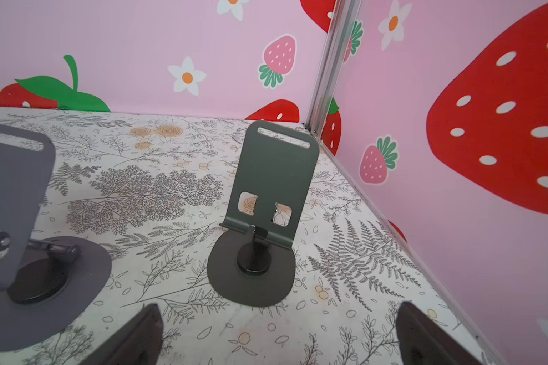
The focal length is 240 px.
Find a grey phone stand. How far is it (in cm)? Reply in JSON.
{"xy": [251, 264], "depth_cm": 22.2}
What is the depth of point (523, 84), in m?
0.22
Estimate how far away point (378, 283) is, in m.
0.24
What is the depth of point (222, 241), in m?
0.24
